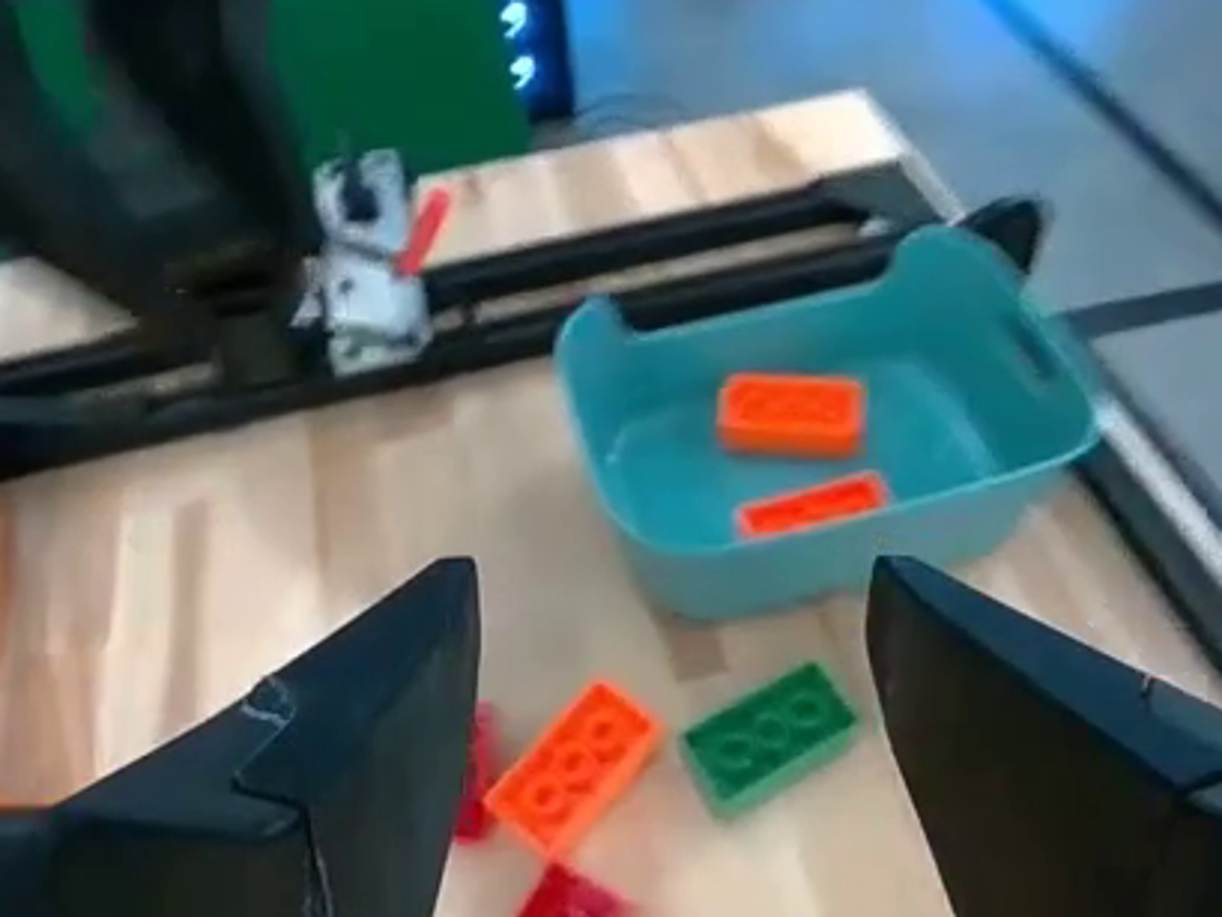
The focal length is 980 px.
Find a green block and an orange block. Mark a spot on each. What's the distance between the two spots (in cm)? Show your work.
Green block: at (766, 730), depth ≈ 36.9 cm
Orange block: at (572, 757), depth ≈ 36.8 cm
Difference in the image plane ≈ 7.4 cm
Depth difference = 36.9 − 36.8 = 0.1 cm
Total distance = √(difference in the image plane² + depth difference²) = √(7.4² + 0.1²) = 7.4 cm
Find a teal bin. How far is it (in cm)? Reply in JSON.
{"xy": [829, 479], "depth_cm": 46.0}
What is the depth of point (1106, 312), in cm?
170.2
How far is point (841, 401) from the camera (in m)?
0.467
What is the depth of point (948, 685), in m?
0.088
